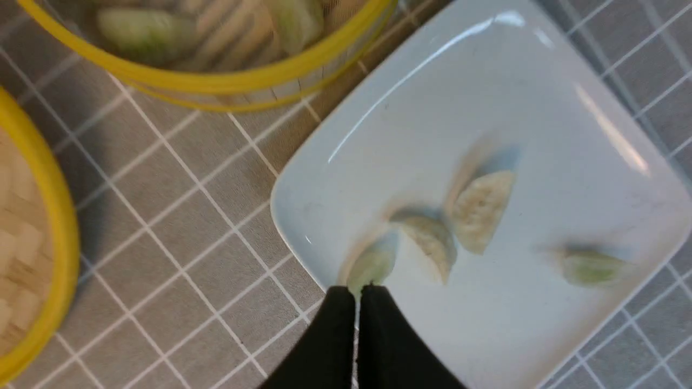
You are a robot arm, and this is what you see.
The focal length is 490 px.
The point at column 64, row 330 — depth?
33.5 cm

Not the pixel distance, the real one: how far is the point at column 99, row 77 from the point at column 60, row 366?
19.9 cm

Can you estimate how far the point at column 495, row 342 is from the point at column 35, row 26?
38.2 cm

From where this photo was taken, how far away is the point at column 60, row 366?
33.6 cm

i need the depth for the point at column 552, row 299
35.1 cm

Please determine how far apart the point at column 64, row 330 and the point at column 381, row 85 are.
27.3 cm

